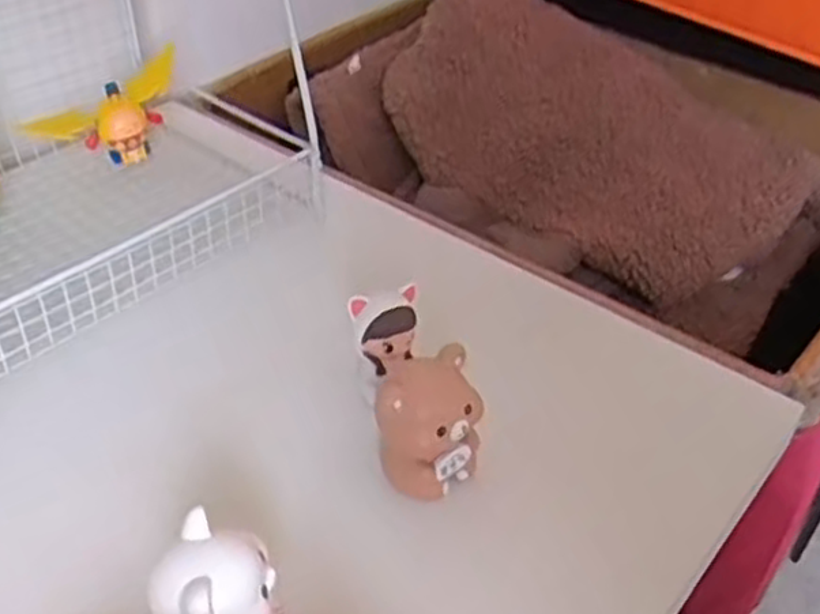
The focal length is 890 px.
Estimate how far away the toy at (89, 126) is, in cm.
58.4
